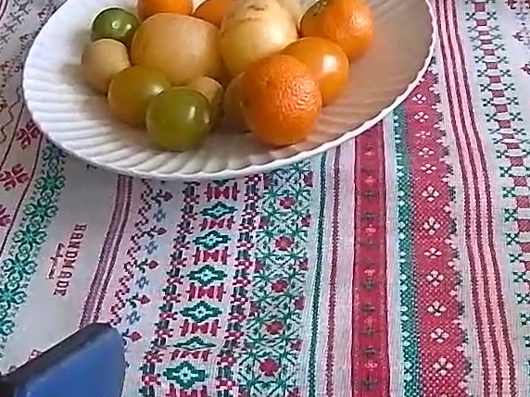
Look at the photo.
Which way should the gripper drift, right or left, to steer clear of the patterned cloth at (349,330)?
left
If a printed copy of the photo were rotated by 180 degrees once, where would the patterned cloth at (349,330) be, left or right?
left
